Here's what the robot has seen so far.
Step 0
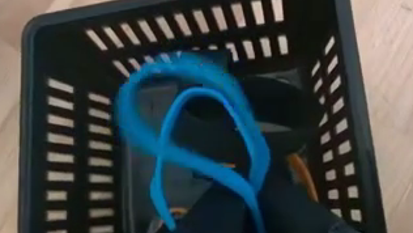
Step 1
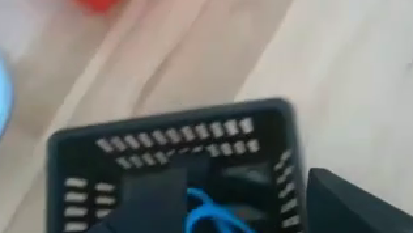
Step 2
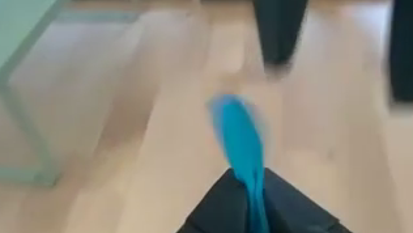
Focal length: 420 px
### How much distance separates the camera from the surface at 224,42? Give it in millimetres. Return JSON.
{"answer_mm": 543}

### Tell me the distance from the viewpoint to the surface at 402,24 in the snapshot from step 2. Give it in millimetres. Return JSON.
{"answer_mm": 122}

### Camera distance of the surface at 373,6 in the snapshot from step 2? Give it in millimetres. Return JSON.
{"answer_mm": 567}

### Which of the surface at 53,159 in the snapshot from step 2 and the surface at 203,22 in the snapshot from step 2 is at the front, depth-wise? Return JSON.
{"answer": "surface at 53,159 in the snapshot from step 2"}

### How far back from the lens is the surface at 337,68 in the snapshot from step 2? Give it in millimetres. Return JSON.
{"answer_mm": 483}

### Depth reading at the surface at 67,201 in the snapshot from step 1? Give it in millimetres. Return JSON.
{"answer_mm": 195}

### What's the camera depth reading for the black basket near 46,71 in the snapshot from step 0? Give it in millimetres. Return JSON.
{"answer_mm": 155}

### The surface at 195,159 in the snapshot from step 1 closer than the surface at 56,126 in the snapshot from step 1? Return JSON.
{"answer": true}

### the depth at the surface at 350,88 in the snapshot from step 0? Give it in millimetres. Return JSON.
{"answer_mm": 124}

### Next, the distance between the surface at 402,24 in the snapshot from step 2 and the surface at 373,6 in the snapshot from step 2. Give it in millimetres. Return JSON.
{"answer_mm": 490}

